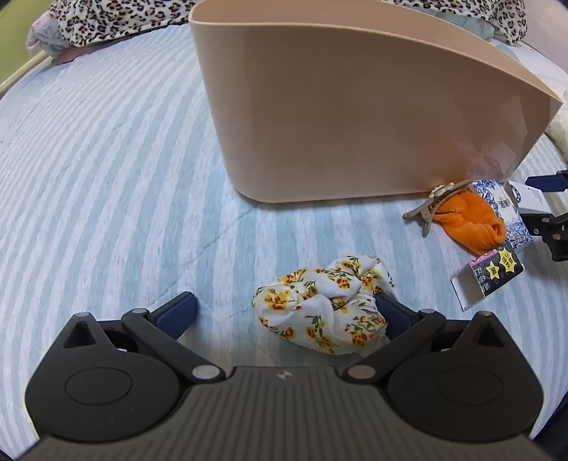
depth from camera for the beige plastic bin at (341,106)
Give it in meters. Just the number. -> 0.104
how far is it the striped sheet at (107,177) to the beige plastic bin at (341,106)
Give it in meters. Just the number. -> 0.192
The striped sheet at (107,177) and the dark starred box at (490,280): which is further from the camera? -> striped sheet
How much distance lies between the hair clip at (430,206) and the dark starred box at (490,280), point to point, in meters? Just the number. -> 0.065
depth of the hair clip at (430,206)
Give it in meters. Just the number. -> 0.160
Which has the lower depth value, the floral scrunchie at (327,309) or pixel (221,249)? -> floral scrunchie at (327,309)
quick check: pixel (415,222) or pixel (114,381) closer to cam? -> pixel (114,381)
